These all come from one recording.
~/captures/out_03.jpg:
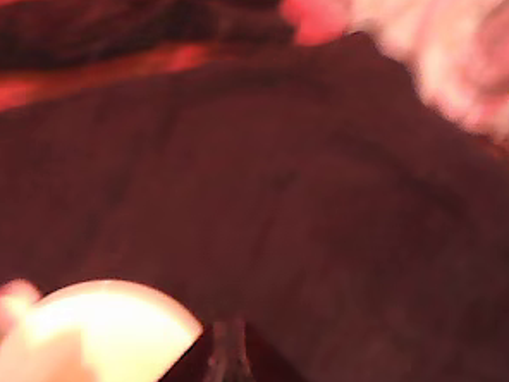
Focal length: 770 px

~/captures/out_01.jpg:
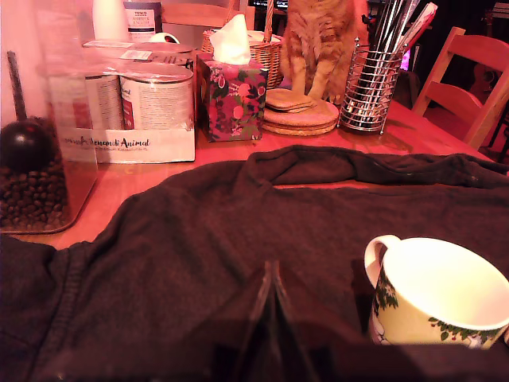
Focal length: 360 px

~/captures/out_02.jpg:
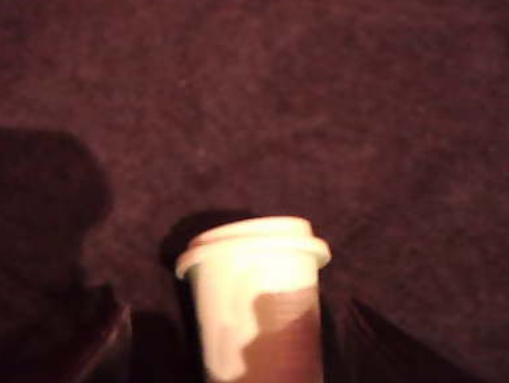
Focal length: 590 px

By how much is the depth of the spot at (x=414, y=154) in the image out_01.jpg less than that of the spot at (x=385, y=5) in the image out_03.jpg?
7.8 inches.

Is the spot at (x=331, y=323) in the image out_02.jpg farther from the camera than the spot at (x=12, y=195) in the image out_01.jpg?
No.

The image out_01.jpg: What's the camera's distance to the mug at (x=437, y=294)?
10.9 inches.

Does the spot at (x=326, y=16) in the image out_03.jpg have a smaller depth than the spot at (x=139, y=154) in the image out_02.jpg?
No.

